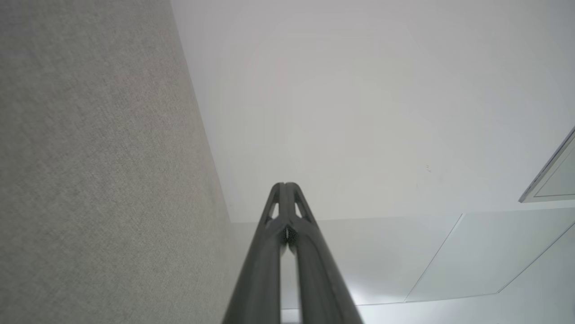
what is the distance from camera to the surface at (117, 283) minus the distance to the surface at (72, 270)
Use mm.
Around 33mm

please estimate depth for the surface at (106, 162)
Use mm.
Around 158mm

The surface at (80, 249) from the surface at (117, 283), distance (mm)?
Around 47mm

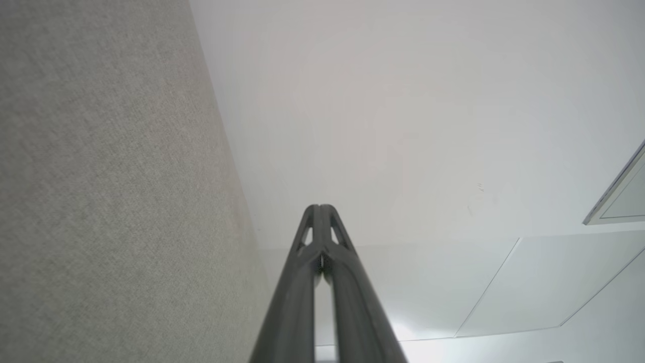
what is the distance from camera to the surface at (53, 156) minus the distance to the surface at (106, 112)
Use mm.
Around -30mm

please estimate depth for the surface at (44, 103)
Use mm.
Around 115mm

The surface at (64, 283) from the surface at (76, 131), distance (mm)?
Around 82mm

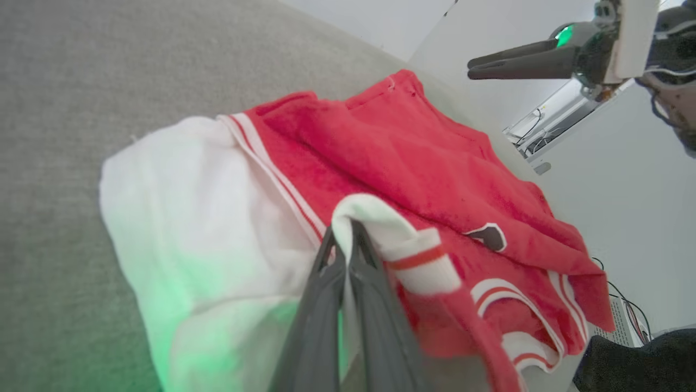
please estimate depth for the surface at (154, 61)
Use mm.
Around 117mm

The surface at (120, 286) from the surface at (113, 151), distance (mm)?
Around 46mm

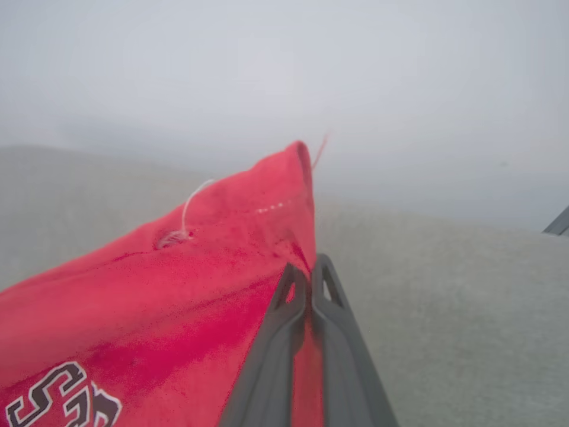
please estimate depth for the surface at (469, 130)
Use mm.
Around 353mm

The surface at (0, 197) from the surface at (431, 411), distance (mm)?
Around 568mm

